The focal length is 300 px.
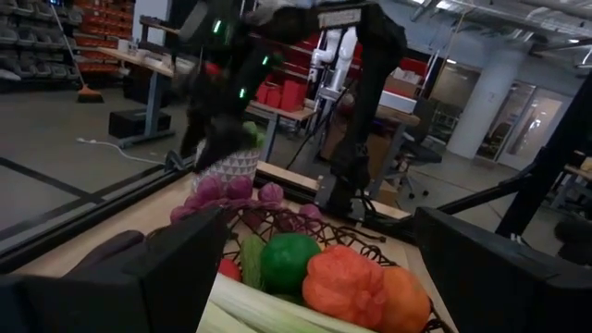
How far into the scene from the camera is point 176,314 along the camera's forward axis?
0.071m

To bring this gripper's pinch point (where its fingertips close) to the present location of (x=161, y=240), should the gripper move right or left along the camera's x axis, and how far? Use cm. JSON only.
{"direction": "left", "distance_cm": 4.4}

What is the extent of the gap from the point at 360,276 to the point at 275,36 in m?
0.332

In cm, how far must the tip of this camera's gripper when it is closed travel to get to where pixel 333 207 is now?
60.4

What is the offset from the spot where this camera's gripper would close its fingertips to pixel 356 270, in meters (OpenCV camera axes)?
(0.042, 0.070, 0.155)

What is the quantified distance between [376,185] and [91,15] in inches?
159.29

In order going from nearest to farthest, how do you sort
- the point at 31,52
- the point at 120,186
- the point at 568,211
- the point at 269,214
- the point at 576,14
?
1. the point at 269,214
2. the point at 120,186
3. the point at 31,52
4. the point at 576,14
5. the point at 568,211

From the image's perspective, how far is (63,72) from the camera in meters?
3.553

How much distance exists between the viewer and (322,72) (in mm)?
2317

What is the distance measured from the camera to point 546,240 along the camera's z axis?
3.468m

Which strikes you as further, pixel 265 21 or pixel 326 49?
pixel 326 49

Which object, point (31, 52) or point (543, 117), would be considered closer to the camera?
point (31, 52)

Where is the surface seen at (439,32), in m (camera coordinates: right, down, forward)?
(2.243, -2.157, 4.697)

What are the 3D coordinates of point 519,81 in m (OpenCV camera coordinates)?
(3.659, -1.445, 4.897)

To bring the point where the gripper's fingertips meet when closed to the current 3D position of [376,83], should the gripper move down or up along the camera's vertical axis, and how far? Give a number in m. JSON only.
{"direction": "up", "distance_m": 0.196}

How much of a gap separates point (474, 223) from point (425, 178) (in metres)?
1.011

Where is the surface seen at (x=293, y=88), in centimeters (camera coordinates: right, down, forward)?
(-3.0, -56.9, 210.6)

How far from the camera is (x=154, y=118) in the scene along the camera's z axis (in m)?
2.898

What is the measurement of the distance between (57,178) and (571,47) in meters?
6.836

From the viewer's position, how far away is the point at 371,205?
0.732m

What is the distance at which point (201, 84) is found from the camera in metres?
0.393

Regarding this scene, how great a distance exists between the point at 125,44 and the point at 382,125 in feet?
7.525

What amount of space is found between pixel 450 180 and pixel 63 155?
453.7cm

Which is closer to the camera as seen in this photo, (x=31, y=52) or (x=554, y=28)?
(x=31, y=52)

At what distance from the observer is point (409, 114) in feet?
7.278

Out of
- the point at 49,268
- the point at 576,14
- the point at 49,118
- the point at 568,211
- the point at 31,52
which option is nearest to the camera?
the point at 49,268

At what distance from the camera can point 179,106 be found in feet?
13.762
